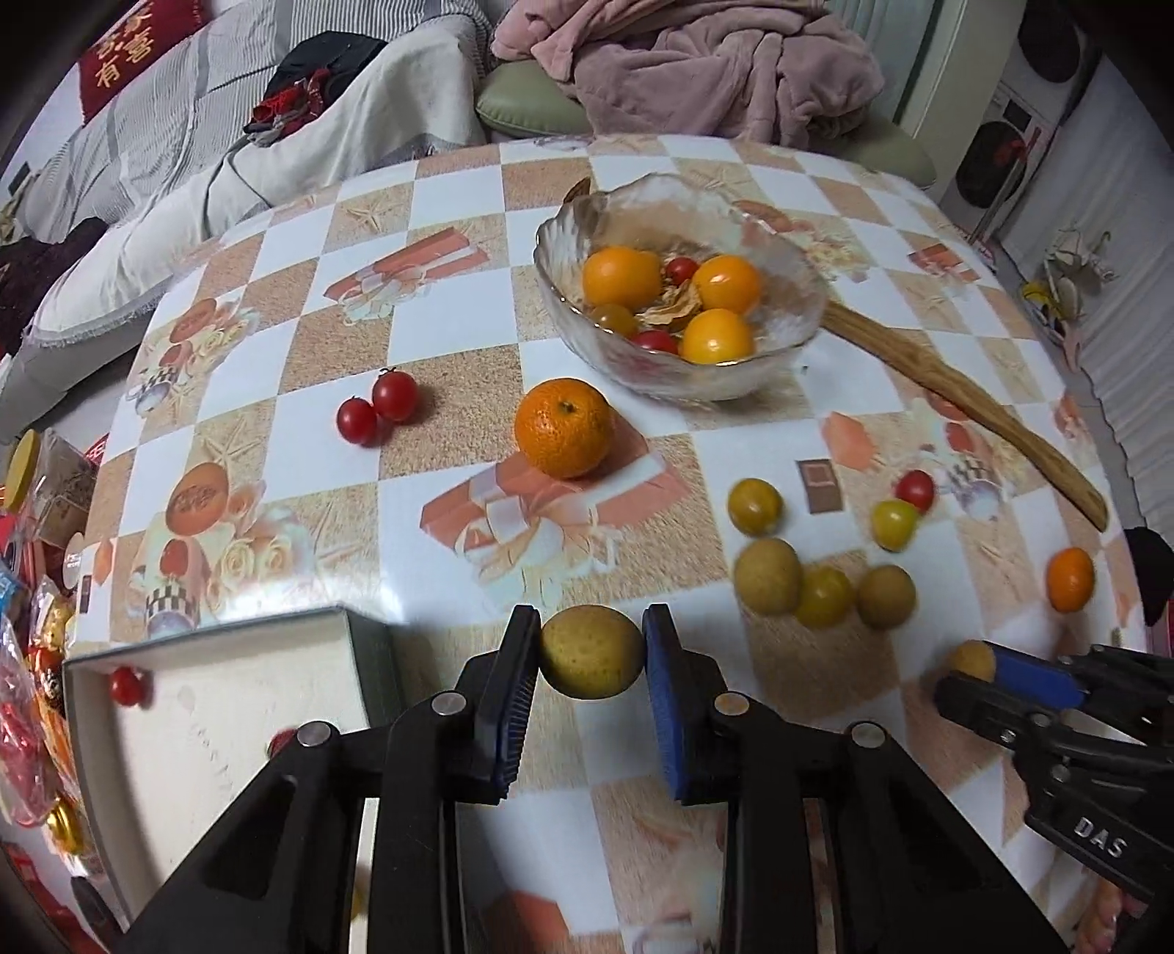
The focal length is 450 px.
Measure the width of the large mandarin @ column 563, row 437 from the image. I need it in millimeters. Leave out the unit.
Answer:
38
Distance between the yellowish round fruit @ column 591, row 652 and the large mandarin @ column 563, row 437 please
I need it in millimeters. Leave out the unit.
Answer:
76
I need to know which is nearer the camera, the large mandarin @ column 563, row 437 or the yellowish round fruit @ column 591, row 652.
Answer:
yellowish round fruit
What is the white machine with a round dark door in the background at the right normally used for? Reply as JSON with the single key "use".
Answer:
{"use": "washing or drying clothes"}
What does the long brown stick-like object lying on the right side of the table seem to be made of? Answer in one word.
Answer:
Wood
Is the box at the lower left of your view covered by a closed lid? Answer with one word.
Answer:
No
